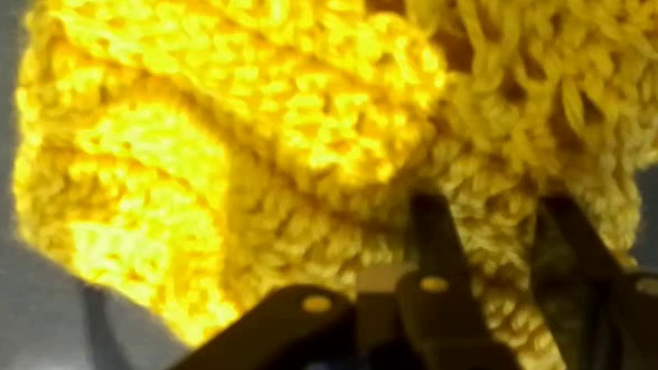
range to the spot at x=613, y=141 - 154mm
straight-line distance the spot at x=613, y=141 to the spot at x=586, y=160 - 6mm
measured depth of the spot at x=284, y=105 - 161mm
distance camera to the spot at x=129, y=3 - 168mm
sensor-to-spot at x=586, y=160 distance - 155mm
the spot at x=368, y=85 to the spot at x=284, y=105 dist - 17mm
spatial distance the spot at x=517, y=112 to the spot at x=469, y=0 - 23mm
